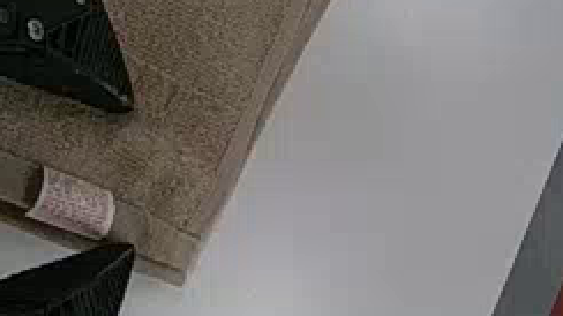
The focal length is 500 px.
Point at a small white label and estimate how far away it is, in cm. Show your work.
Pixel: (72, 206)
Endpoints: (39, 193), (111, 217)
Size in the image = sqrt((111 - 39)^2 + (217 - 193)^2) = 76 px
Actual size: about 2.5 cm
Distance from the camera = focal length * actual size / size in the image = 500 * 2.5 / 76 = 16.4 cm
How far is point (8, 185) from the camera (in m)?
0.171
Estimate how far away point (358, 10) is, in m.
0.246
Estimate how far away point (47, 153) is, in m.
0.177
